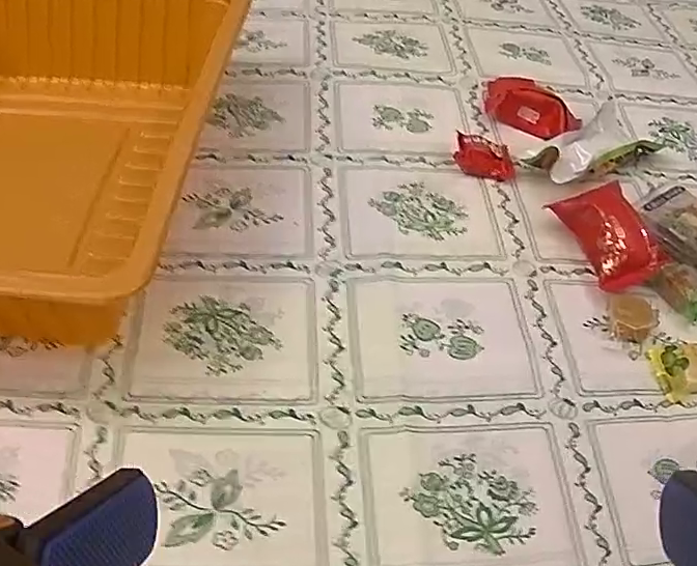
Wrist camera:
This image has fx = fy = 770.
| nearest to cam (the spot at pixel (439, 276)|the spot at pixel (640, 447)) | the spot at pixel (640, 447) |
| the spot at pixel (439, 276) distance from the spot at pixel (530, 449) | 10.4 cm |
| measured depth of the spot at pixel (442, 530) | 28.8 cm |
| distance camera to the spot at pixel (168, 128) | 45.1 cm |
